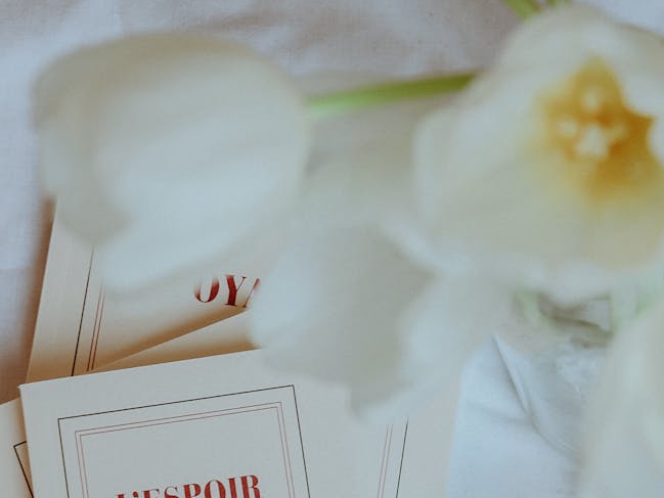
Prompt: If I'm looking through this camera, how far away is the green flower stem @ (385, 93)? In centimetres, please. Roughly is fine.
Response: 32

Prompt: Which sits in front relative to the camera, the white tulip flower @ (569, 162) or the point at (401, 446)?
Response: white tulip flower @ (569, 162)

Prompt: From the camera's point of view, how much farther is the point at (512, 425) than the point at (304, 290)? In centimetres, please. Roughly is fine.
Response: 19

Prompt: I'd like the distance from the camera to the point at (161, 126). In centimetres, please. Roughly is fine.
Response: 31

Prompt: What's the as-the-crow-flies distance from the white tulip flower @ (569, 162) to the green flower stem @ (385, 93)? In centimetres, please. Roughly is fine.
Response: 4

Prompt: I'm wondering how far the point at (304, 290) is from the point at (401, 446). In centimetres, please. Roughly is fine.
Response: 19

